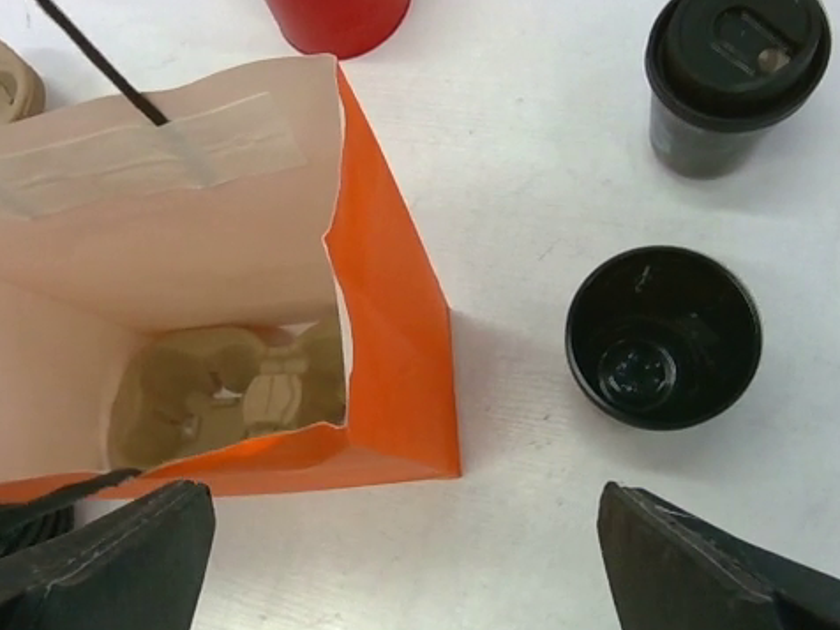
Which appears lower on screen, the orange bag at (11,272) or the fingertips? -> In the camera image, the fingertips appear lower than the orange bag at (11,272).
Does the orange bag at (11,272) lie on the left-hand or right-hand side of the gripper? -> I'd say left.
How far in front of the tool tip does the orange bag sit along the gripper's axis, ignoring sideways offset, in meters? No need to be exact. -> 0.16 m or so.
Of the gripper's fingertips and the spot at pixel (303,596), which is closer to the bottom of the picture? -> The spot at pixel (303,596) is closer to the bottom edge than the gripper's fingertips.
